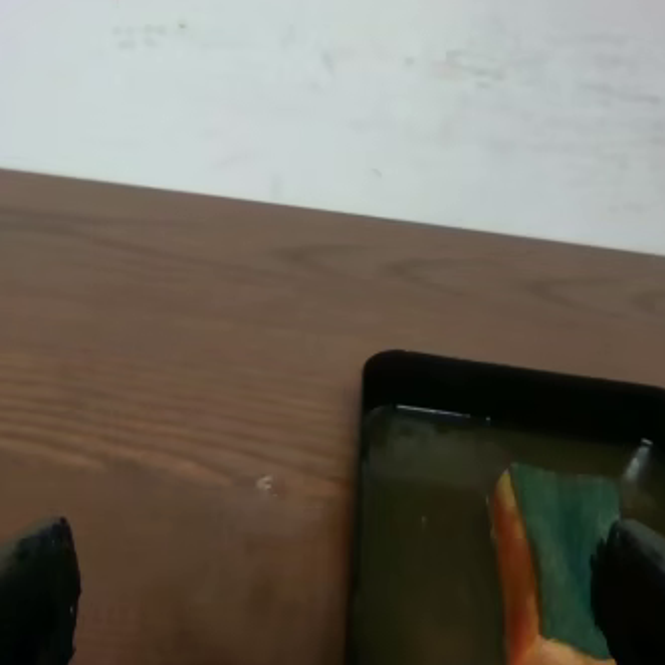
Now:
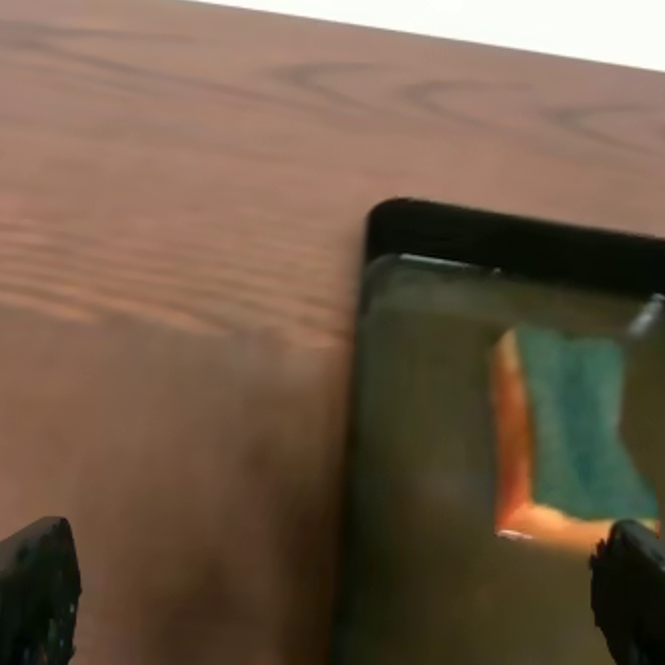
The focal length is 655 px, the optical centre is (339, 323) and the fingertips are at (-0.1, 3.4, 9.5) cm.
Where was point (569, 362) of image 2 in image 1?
[566, 498]
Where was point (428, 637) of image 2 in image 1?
out of view
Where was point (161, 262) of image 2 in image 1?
[167, 414]
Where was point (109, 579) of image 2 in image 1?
out of view
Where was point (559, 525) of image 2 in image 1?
[573, 662]
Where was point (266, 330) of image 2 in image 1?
[267, 477]
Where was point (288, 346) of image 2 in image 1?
[289, 493]
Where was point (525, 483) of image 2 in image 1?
[533, 619]
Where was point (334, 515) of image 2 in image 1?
[338, 661]
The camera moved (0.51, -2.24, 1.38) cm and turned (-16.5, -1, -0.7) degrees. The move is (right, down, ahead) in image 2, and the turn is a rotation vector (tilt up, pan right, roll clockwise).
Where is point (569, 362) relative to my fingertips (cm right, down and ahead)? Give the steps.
In image 1: (566, 498)
Lens distortion: small
Corrected for the turn = (566, 498) rotated by (16.5, 1, 0.7) degrees = (570, 309)
Parallax in y = 309 - 362 = -53 px
Pixels from centre = 309 - 323 = -14 px
Depth = (focal length * move down - pixels from centre * move ahead) / parallax = (655 * (-2.24) - (-14) * 1.38) / (-53) = (-1467.2 - (-19.32)) / (-53) = -1447.88 / (-53) = 27.3 cm
Right of the camera = (x - centre x) * depth / focal length = (569 - 339) * 27.3 / 655 = 9.6 cm
Down from the camera = (y - centre y) * depth / focal length = (362 - 323) * 27.3 / 655 = 1.6 cm
From the fingertips = (right, down, depth) - fingertips = (9.6, 1.6, 27.3) - (-0.1, 3.4, 9.5) = (9.7, -1.8, 17.8) cm
Between the fingers? no
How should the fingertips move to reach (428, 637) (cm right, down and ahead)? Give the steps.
In image 1: out of view, so can't triangulate
Depth by eye ~ 22.8 cm
Right of the camera = (x - centre x) * depth / focal length = (428 - 339) * 22.8 / 655 = 3.1 cm
Down from the camera = (y - centre y) * depth / focal length = (637 - 323) * 22.8 / 655 = 10.9 cm
From the fingertips = (right, down, depth) - fingertips = (3.1, 10.9, 22.8) - (-0.1, 3.4, 9.5) = (3.2, 7.5, 13.3) cm
Between the fingers? no
